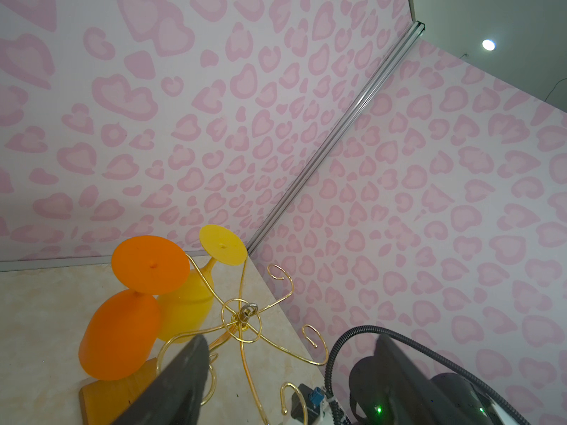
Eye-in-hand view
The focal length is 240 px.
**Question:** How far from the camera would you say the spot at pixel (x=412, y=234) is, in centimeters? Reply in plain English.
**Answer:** Looking through the camera, the spot at pixel (x=412, y=234) is about 72cm away.

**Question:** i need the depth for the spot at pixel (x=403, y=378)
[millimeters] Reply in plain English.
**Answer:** The spot at pixel (x=403, y=378) has a depth from the camera of 70mm.

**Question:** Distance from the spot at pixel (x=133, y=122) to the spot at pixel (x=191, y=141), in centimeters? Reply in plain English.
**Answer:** The actual distance between the spot at pixel (x=191, y=141) and the spot at pixel (x=133, y=122) is close to 12cm.

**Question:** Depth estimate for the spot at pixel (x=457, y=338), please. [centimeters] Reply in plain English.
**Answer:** The spot at pixel (x=457, y=338) lies at roughly 64cm from the camera.

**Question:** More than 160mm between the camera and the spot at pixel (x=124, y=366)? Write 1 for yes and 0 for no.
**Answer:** 1

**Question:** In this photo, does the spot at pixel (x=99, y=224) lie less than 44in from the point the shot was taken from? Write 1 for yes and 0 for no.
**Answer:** 1

